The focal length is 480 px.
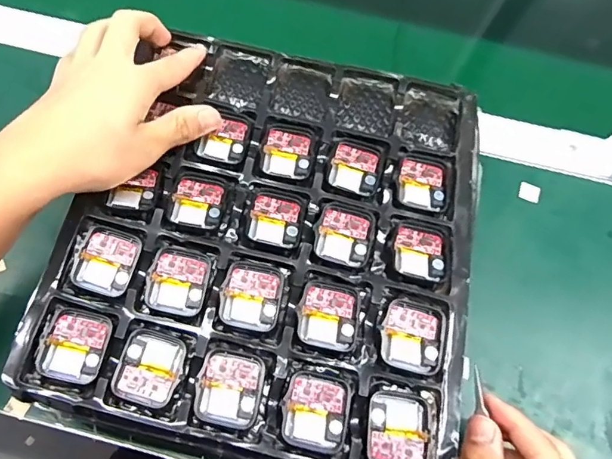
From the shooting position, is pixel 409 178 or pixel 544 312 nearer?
pixel 409 178

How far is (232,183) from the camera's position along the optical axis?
0.328m

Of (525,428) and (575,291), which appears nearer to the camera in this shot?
(525,428)

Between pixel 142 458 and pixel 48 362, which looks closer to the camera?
pixel 48 362

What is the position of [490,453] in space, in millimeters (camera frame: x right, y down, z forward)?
(107, 132, 291)

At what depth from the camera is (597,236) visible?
1.394ft

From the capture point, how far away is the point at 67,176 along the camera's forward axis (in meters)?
0.266

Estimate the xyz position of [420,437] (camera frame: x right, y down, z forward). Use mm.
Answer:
(64, 120, 279)

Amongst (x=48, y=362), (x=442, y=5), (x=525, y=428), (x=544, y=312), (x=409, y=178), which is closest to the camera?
(x=48, y=362)

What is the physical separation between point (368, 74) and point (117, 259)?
0.244 meters

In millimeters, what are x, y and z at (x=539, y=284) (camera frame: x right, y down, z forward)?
(182, 44, 406)

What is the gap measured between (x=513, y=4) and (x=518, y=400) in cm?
68.0

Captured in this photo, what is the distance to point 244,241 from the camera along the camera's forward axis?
0.311 metres

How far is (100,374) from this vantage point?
10.16 inches

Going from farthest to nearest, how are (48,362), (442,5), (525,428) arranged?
(442,5) > (525,428) > (48,362)

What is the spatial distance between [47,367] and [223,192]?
0.156 meters

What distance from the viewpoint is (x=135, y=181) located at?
1.026ft

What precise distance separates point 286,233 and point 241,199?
39mm

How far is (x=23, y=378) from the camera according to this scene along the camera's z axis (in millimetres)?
248

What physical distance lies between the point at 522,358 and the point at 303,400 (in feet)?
0.627

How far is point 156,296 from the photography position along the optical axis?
11.29 inches

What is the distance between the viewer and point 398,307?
305mm

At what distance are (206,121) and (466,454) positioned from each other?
0.268 m
